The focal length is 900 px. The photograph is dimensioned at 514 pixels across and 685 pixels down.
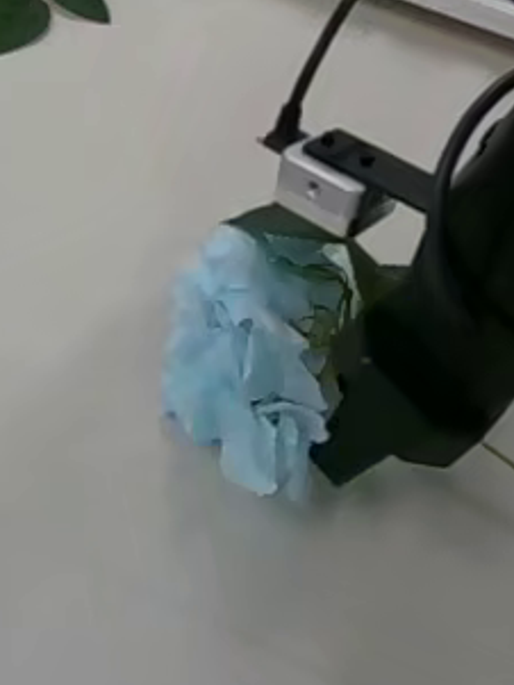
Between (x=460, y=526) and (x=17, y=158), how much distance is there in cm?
32.8

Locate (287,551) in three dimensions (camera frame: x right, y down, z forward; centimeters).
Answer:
(1.4, 9.1, 41.4)

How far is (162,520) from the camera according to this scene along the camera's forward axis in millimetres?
416

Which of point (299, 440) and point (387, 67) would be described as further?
point (387, 67)

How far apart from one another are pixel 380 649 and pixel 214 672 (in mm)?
69

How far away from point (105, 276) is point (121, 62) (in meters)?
0.195

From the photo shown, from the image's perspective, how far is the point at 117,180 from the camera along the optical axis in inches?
21.20

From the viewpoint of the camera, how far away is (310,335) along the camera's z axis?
0.439m

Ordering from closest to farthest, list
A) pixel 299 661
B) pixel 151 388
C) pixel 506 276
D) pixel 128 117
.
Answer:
pixel 506 276, pixel 299 661, pixel 151 388, pixel 128 117

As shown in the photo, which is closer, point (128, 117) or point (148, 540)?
point (148, 540)

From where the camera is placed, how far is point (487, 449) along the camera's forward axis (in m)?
0.457

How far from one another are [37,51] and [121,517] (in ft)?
1.131

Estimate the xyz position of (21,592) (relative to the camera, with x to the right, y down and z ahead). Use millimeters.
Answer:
(-94, 99, 392)

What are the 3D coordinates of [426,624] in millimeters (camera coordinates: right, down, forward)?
(73, 120, 402)

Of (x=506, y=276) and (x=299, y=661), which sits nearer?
(x=506, y=276)

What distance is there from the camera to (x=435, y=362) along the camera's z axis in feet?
1.070

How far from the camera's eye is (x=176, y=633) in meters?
0.389

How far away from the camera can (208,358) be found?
0.406 metres

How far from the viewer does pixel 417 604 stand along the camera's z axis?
1.335ft

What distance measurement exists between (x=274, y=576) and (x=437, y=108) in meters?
0.365

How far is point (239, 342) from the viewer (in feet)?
1.293

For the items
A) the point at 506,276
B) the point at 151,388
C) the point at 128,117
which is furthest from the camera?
the point at 128,117

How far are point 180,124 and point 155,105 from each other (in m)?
0.024
